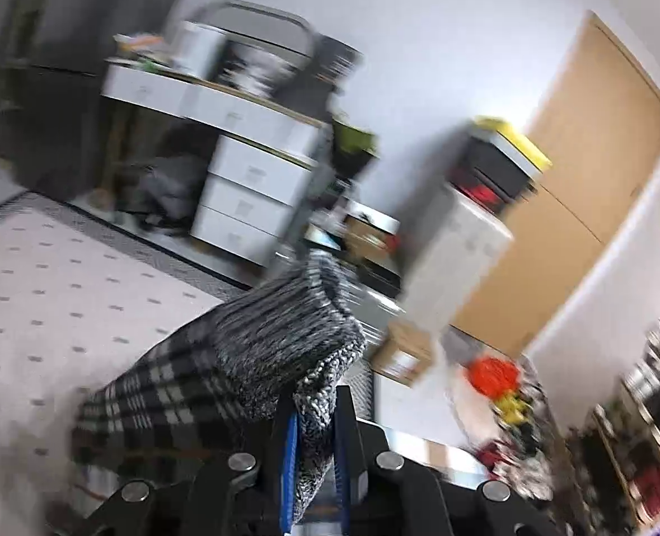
Measure the straight-line distance from point (x=430, y=292) to point (x=438, y=304). Report lengths in metres. Number only. Answer: 0.07
How much distance lies between point (x=602, y=278) and point (x=589, y=269), point to point (metres)? Number only. Answer: 0.13
What distance separates point (x=430, y=292) from the camera (metres)? Number only. Answer: 1.39
